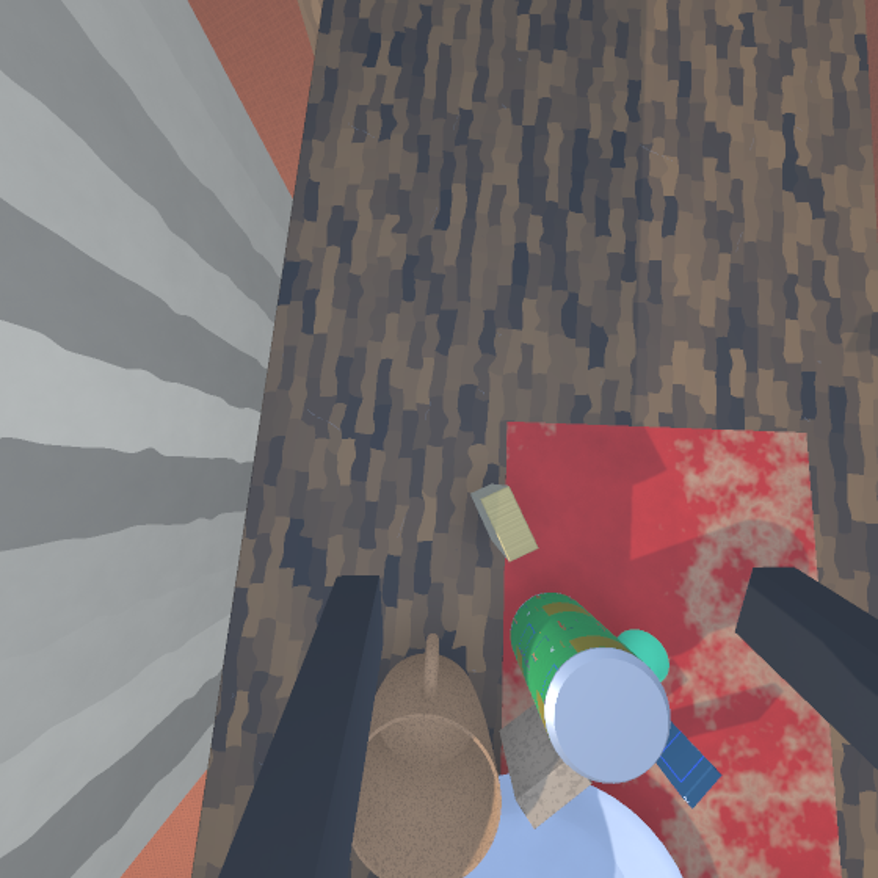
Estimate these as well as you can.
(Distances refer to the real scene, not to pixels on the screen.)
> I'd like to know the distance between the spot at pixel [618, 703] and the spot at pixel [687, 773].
0.131 m
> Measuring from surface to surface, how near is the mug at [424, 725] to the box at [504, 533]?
0.082 m
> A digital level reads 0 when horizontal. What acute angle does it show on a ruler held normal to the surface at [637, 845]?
69 degrees
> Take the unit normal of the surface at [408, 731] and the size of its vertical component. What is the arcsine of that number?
90 degrees
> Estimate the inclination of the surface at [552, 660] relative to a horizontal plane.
90 degrees
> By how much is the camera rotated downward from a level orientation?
84 degrees
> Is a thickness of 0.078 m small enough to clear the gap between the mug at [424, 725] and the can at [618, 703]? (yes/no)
No
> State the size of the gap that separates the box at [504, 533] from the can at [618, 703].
0.059 m
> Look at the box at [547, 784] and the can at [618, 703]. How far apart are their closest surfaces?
0.014 m
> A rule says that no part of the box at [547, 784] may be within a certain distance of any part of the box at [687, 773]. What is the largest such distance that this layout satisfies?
0.070 m
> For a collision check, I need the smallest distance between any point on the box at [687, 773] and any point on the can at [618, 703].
0.075 m
